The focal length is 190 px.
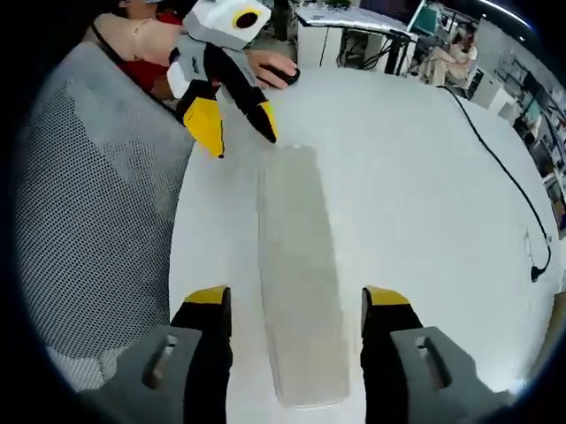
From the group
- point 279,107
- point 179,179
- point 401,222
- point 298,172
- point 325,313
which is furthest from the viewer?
point 279,107

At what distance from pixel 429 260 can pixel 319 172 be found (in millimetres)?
152

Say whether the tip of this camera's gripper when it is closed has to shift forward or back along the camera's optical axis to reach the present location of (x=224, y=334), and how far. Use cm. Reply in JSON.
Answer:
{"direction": "back", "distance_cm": 6.4}

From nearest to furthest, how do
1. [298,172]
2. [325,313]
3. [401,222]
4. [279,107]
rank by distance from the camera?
1. [325,313]
2. [401,222]
3. [298,172]
4. [279,107]

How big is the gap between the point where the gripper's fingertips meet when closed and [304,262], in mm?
32

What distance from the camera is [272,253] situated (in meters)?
0.16

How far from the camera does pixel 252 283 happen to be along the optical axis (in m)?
0.15

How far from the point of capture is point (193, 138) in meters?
0.24

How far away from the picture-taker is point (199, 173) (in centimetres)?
21.0

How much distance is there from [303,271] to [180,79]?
0.19 meters

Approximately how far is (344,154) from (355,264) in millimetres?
126

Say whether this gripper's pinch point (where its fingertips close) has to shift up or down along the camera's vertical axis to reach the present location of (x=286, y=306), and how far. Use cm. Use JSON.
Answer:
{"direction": "down", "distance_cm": 3.1}

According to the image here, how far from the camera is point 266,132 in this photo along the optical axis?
0.19m

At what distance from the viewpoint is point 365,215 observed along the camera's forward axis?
0.17 metres

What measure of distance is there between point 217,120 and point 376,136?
0.650 feet

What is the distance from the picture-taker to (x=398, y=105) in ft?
0.85

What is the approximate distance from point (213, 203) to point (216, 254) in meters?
0.06

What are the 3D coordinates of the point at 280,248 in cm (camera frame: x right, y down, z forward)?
(-1.1, 3.9, 16.6)

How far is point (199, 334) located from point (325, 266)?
0.393ft

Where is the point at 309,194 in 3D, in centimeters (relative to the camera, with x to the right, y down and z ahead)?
(1.7, -1.1, 18.8)

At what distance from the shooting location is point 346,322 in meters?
0.13

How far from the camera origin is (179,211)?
0.19 meters

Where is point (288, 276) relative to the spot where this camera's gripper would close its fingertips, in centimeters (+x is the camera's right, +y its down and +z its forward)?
(-1.5, 0.6, 2.7)

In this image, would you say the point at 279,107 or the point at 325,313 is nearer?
the point at 325,313

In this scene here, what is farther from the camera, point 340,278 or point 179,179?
point 179,179

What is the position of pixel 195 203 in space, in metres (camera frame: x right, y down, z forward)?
(-0.111, -0.003, 0.192)

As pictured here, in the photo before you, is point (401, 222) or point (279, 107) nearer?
point (401, 222)
